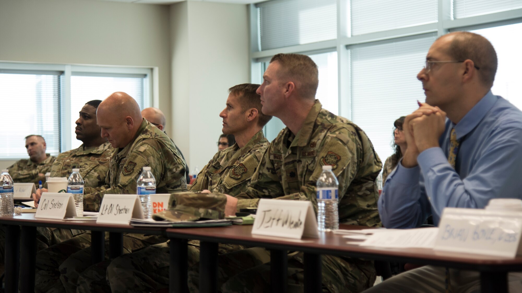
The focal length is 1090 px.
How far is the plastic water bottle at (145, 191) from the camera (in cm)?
456.2
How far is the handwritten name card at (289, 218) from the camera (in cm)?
301.6
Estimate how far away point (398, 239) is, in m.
2.707
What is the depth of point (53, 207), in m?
4.742
